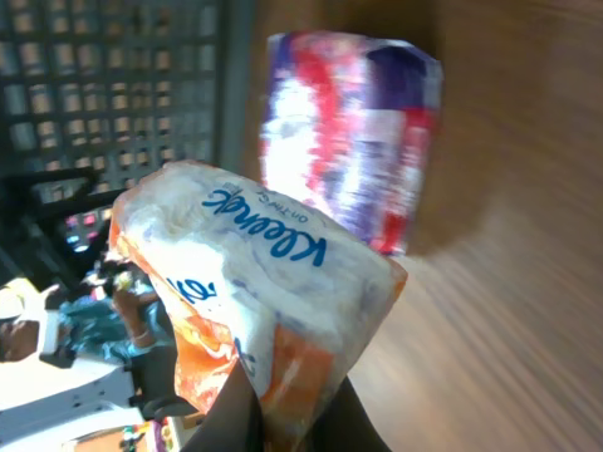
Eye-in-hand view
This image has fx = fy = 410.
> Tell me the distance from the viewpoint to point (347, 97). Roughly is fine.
Roughly 0.22 metres.
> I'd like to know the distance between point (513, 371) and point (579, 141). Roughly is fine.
Roughly 0.12 metres in a straight line.
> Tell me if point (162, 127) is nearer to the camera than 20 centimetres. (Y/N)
N
